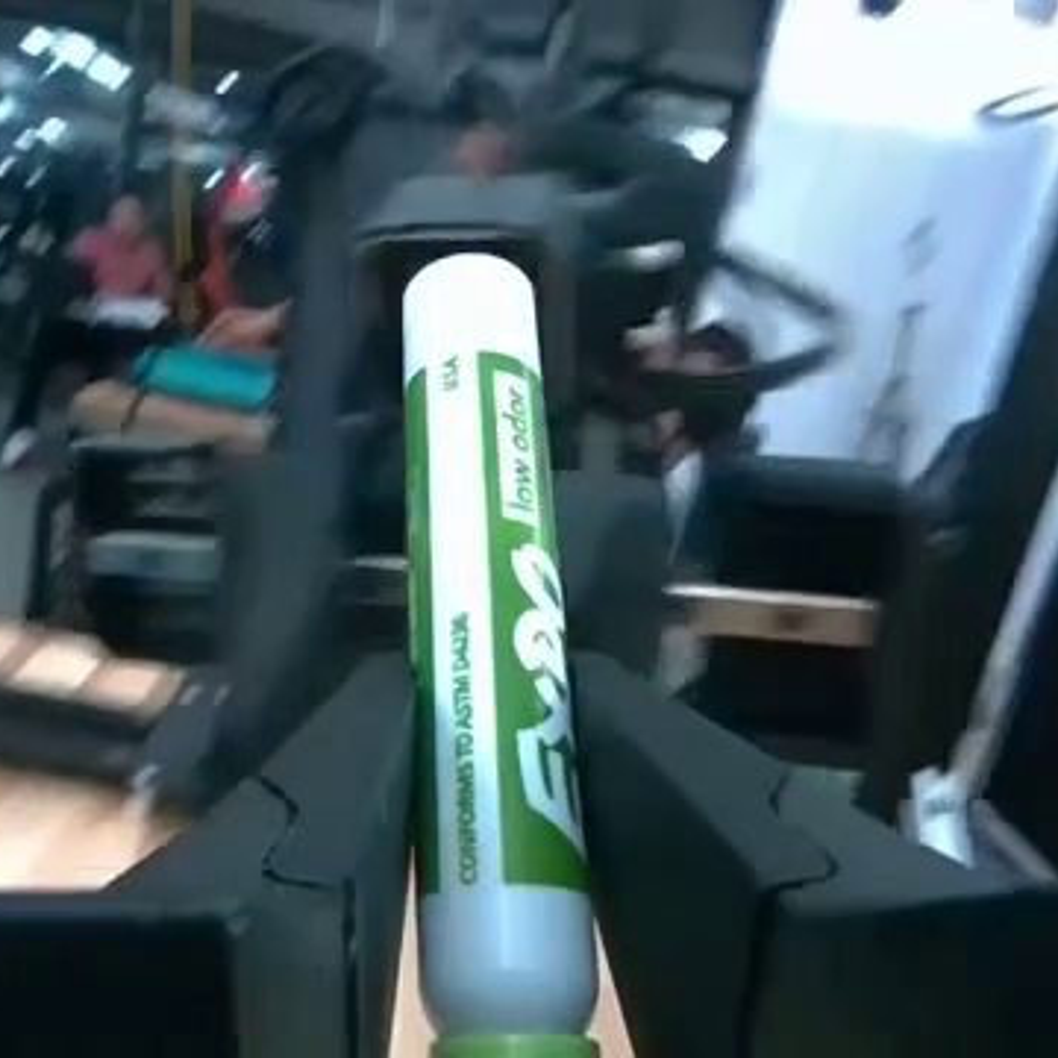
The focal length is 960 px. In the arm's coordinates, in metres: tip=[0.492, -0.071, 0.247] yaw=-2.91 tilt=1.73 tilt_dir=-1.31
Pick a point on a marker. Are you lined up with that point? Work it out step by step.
Marker: at (504, 912)
Where the gripper would land, going straight down: (496, 703)
Gap right in the image ~ 0.000 m
Gap up in the image ~ -0.028 m
Image right, in the arm's axes = (cos(yaw), sin(yaw)) = (cos(-2.91), sin(-2.91)) = (-0.973, -0.230)
Image up, in the arm's axes = (-sin(yaw), cos(yaw)) = (0.230, -0.973)
Move = gap right * image right + gap up * image up = 0.000 * (-0.973, -0.230) + (-0.028) * (0.230, -0.973) = (-0.006, 0.027) m
Target = tip + move = (0.492, -0.071) + (-0.006, 0.027) = (0.486, -0.044) m
Length of the move = sqrt((-0.006)**2 + 0.027**2) = 0.028 m
Lined up (within 0.02 m)? 0.028 >= 0.02, so no
